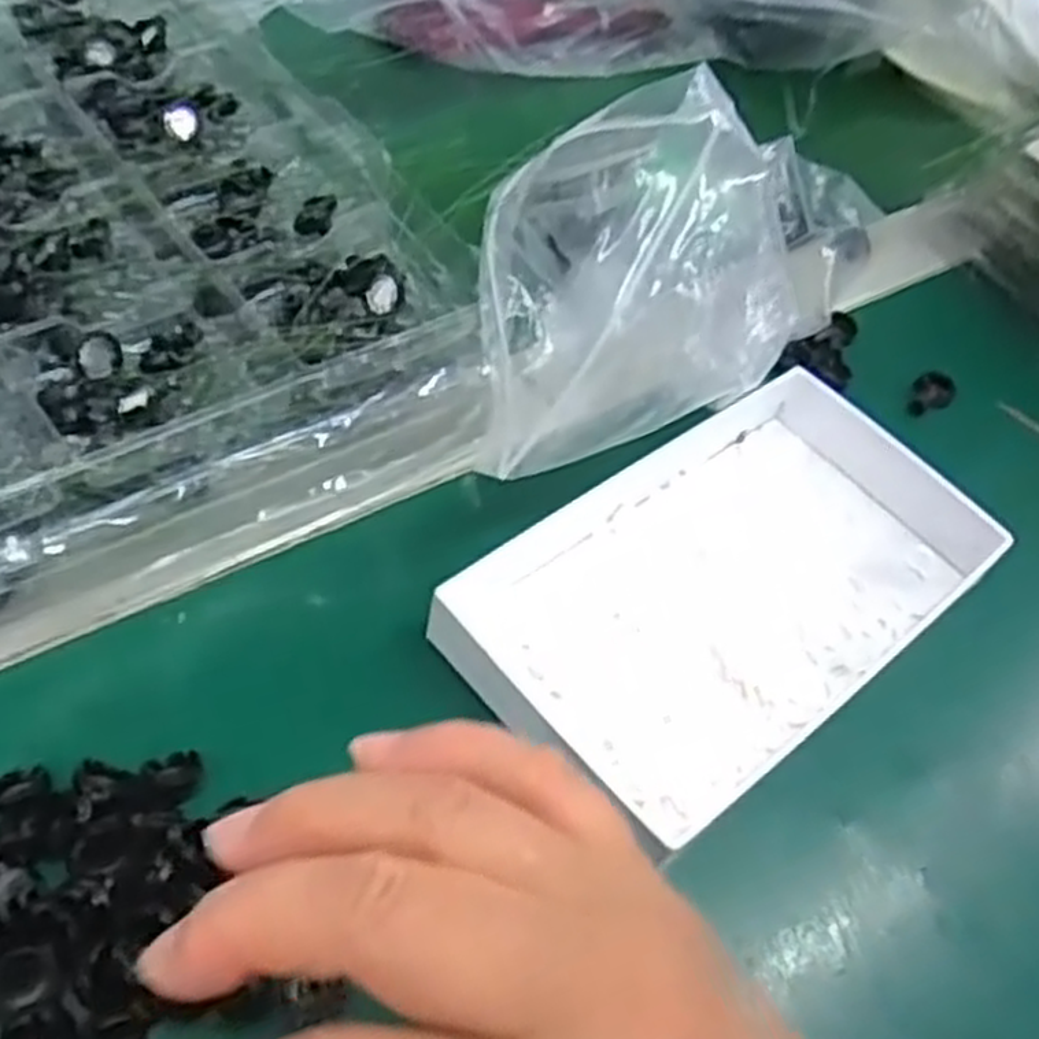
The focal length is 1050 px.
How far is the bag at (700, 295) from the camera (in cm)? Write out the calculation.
Endpoints: (480, 470), (869, 201)
True size ≈ 15.1 cm
Size in pixels = √((869 − 480)² + (470 − 201)²) = 473 px
Distance from the camera = focal length × true size / size in pixels = 1050 × 15.1 / 473 = 33.5 cm
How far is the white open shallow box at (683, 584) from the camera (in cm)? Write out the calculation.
Endpoints: (513, 732), (867, 415)
True size ≈ 15.5 cm
Size in pixels = √((867 − 513)² + (732 − 415)²) = 475 px
Distance from the camera = focal length × true size / size in pixels = 1050 × 15.5 / 475 = 34.3 cm
